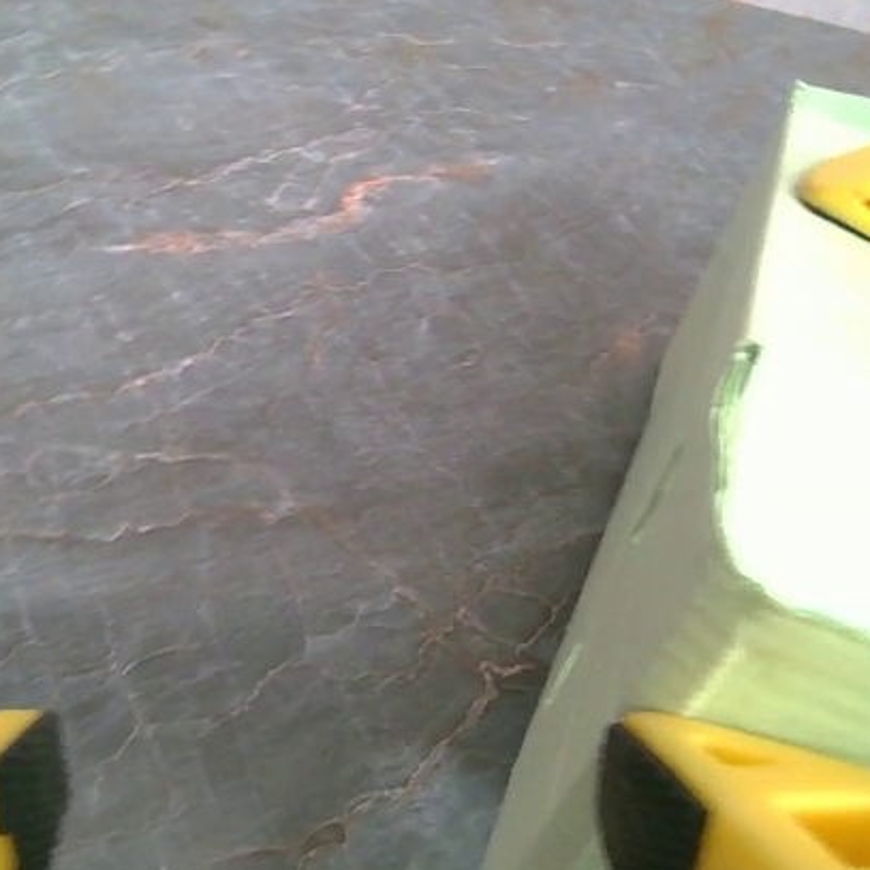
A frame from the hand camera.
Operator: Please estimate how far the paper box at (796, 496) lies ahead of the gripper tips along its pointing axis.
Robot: 1.2 centimetres
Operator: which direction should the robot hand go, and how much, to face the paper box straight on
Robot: Right: 5.1 centimetres; up: 2.6 centimetres
